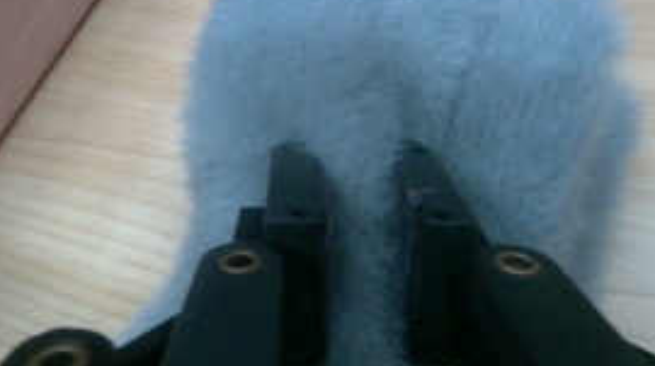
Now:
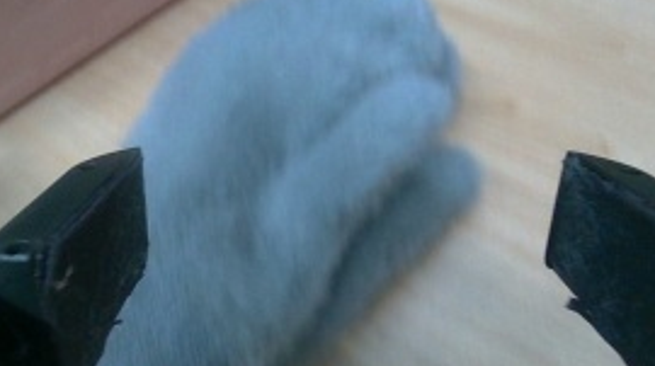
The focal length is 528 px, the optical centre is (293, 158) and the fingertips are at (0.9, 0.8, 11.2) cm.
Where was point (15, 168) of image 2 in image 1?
out of view
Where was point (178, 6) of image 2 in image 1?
[101, 4]
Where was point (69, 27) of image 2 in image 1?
out of view
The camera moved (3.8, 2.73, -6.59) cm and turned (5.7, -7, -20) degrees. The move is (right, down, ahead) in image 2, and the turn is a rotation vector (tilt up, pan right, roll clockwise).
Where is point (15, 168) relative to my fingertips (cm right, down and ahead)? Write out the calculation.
In image 1: out of view, so can't triangulate
Depth ≈ 24.8 cm
Right of the camera = (x - centre x) × depth / focal length = (15 - 293) × 24.8 / 528 = -13.1 cm
Down from the camera = (y - centre y) × depth / focal length = (168 - 158) × 24.8 / 528 = 0.5 cm
From the fingertips = (right, down, depth) - fingertips = (-13.1, 0.5, 24.8) - (0.9, 0.8, 11.2) = (-14.0, -0.3, 13.6) cm
If I closed now, would that point be between the fingertips? no
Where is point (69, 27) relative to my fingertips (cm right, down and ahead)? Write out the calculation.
In image 1: out of view, so can't triangulate
Depth ≈ 27.0 cm
Right of the camera ≈ -11.6 cm
Down from the camera ≈ -6.8 cm
From the fingertips = (right, down, depth) - fingertips = (-11.6, -6.8, 27.0) - (0.9, 0.8, 11.2) = (-12.5, -7.6, 15.8) cm
If I closed now, would that point be between the fingertips? no
